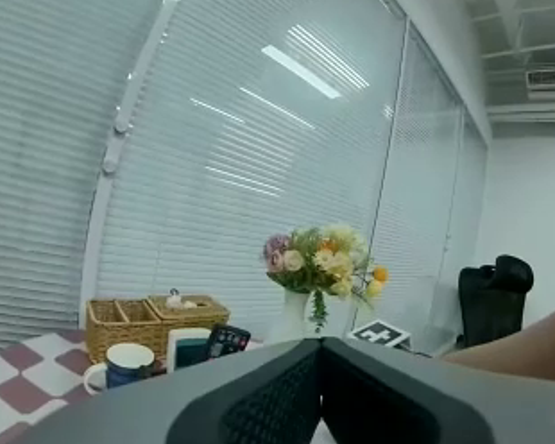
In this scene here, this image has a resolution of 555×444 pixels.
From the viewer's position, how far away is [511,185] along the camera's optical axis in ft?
7.872

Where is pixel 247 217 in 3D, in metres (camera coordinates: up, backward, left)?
(0.013, -0.819, 0.089)

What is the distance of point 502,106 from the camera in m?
2.285

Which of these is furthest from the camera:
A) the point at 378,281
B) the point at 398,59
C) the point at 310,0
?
the point at 398,59

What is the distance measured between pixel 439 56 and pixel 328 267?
6.071ft

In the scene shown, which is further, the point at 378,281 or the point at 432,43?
the point at 432,43

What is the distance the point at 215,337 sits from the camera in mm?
307

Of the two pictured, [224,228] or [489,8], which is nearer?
[224,228]

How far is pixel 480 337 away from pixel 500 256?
386 mm

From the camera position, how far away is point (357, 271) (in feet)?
1.658

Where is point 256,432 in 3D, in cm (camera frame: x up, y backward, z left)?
(-6.3, -7.0, 0.8)

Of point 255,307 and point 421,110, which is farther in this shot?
point 421,110

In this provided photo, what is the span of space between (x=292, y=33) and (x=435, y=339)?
8.514 feet

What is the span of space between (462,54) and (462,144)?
0.814 metres

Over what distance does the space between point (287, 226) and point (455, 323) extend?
2677mm

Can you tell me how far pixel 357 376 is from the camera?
0.082 metres

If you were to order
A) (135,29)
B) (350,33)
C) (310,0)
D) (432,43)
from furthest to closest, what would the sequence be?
(432,43) > (350,33) > (310,0) > (135,29)

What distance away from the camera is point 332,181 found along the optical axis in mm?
1019

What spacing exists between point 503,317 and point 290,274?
1.201m

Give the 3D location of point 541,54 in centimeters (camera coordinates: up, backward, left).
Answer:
(183.4, -178.4, -278.7)

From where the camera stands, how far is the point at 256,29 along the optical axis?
0.734 meters

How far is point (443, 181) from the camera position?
171.4cm

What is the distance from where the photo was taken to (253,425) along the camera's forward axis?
0.229 feet
